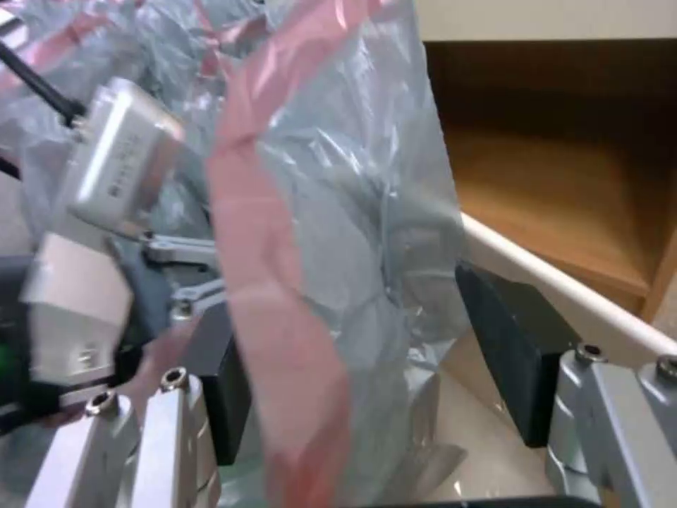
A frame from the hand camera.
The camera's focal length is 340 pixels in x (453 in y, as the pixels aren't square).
Pixel column 570, row 199 vs pixel column 460, row 123, which is nearer the lens? Reply in plain English.
Pixel column 570, row 199 is in front.

Tell me the distance from the camera to pixel column 99, row 35. Reply in plain English.
630 mm from the camera.

How far into the scene is pixel column 495, row 185, counting from the camera? Reply in plain English.
About 528 mm from the camera.

Tell me which of pixel column 490, row 118 and pixel column 593, row 318 is more distant from the lens. Reply in plain English.
Pixel column 490, row 118 is the farther one.

What's the camera depth reading for pixel column 598, row 285? Reply in plain English.
Approximately 419 mm.

